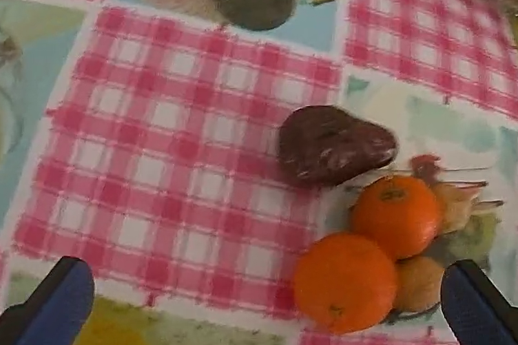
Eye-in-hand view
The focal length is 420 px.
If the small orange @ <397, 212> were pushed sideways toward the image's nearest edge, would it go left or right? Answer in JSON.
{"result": "right"}
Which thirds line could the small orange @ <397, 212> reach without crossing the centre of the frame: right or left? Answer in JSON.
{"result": "right"}
